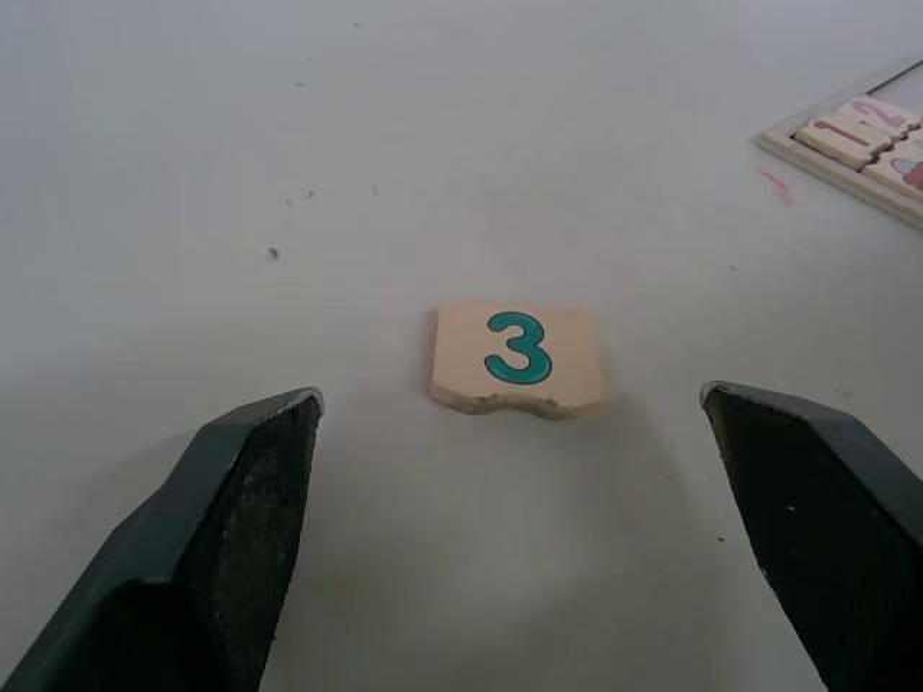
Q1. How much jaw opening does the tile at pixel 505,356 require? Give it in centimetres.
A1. Approximately 3.6 cm.

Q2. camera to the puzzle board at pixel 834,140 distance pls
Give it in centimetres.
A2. Approximately 21.5 cm.

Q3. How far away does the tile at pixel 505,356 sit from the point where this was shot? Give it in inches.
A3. Approximately 4.8 in.

